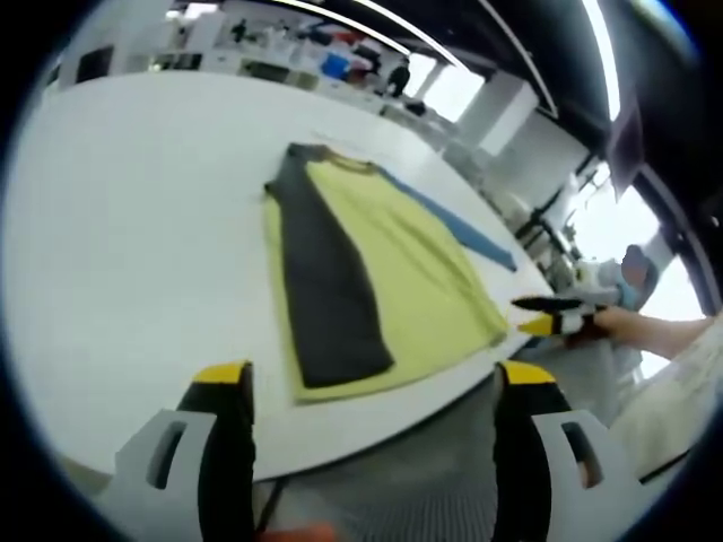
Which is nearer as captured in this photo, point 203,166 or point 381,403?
point 381,403

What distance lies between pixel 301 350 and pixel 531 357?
0.37 meters

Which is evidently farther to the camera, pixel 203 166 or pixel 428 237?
pixel 428 237

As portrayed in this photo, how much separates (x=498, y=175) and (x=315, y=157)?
5209 mm

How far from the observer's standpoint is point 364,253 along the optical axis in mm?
301

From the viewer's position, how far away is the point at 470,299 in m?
0.35

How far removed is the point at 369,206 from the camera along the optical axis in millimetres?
382

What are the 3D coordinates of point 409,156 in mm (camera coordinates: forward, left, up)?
(765, -131, 370)

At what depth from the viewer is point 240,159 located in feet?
1.00

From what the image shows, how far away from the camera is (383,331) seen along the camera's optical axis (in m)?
0.24

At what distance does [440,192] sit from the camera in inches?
25.52

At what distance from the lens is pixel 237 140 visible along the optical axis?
336 millimetres

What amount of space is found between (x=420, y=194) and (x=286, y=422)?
530 millimetres

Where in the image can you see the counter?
(124, 248)

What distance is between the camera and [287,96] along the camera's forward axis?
2.153 feet

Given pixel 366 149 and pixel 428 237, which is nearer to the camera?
pixel 428 237

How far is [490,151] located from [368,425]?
4.81 meters

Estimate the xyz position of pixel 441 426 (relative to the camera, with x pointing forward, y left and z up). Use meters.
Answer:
(0.191, -0.069, -0.161)
